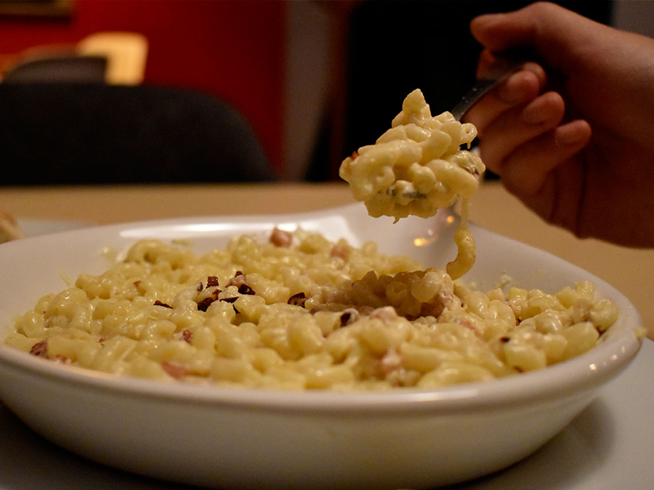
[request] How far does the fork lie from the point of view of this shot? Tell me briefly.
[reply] 388 mm from the camera.
